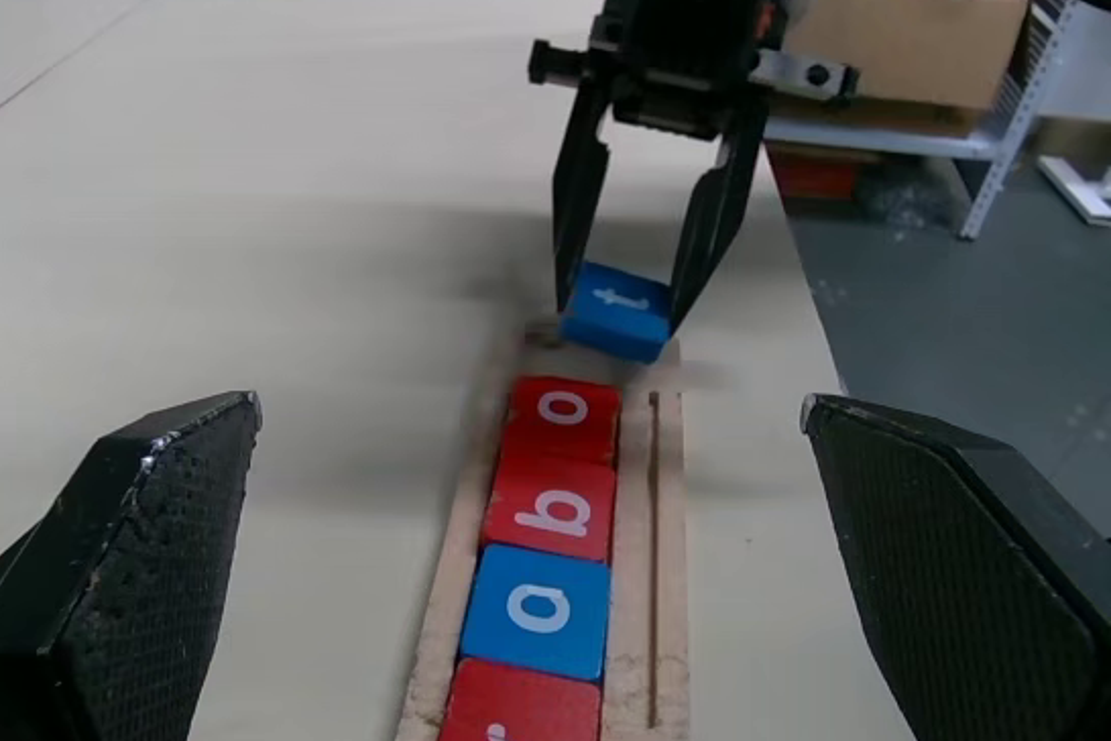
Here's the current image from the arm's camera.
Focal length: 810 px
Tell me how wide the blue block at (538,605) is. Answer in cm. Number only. 3
